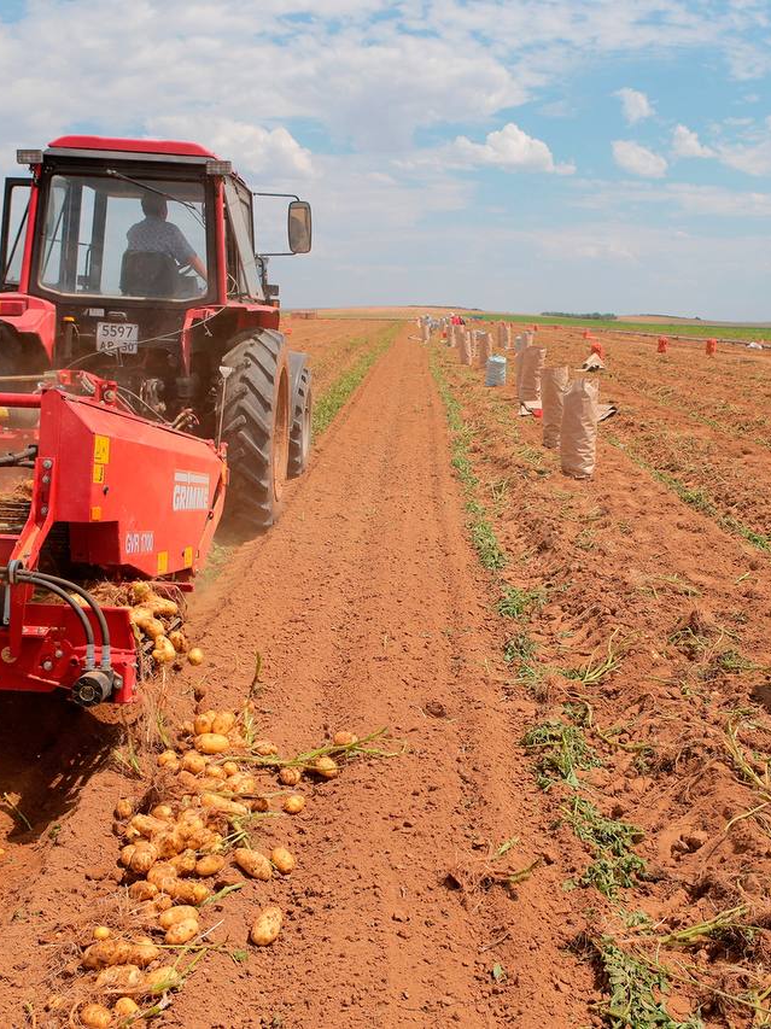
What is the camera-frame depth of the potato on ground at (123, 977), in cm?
265.0
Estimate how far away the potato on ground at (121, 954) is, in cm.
271.7
